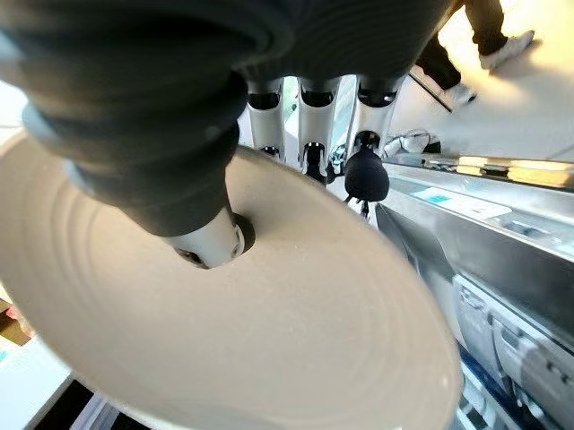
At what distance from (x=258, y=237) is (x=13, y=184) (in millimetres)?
104

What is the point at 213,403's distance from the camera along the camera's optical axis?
0.168 metres

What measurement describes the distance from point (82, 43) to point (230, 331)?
0.149m

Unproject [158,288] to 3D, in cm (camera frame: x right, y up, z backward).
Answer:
(-6.3, -3.3, -15.6)

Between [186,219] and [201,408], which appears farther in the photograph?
[201,408]

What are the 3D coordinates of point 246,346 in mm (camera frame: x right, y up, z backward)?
(-15, -67, -161)

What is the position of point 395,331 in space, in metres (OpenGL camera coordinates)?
(0.050, -0.042, -0.116)

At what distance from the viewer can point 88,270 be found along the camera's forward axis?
14.6cm

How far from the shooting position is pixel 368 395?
0.448 ft

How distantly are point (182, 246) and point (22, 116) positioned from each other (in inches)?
1.71

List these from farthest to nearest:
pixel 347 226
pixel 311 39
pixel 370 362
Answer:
pixel 370 362
pixel 347 226
pixel 311 39

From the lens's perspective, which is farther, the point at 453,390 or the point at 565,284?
the point at 565,284

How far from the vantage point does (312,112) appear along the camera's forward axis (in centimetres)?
13.4

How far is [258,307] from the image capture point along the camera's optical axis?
0.499ft

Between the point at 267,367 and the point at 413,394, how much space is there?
74mm

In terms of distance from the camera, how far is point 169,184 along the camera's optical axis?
2.31 inches

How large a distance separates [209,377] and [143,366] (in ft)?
0.126

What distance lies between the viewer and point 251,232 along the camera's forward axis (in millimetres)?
119

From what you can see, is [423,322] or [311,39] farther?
[423,322]

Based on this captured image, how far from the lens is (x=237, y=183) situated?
3.76 inches

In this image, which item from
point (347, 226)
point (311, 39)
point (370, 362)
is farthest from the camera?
point (370, 362)

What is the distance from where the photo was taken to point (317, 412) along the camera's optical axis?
0.504ft

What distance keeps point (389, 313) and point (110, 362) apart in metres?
0.149
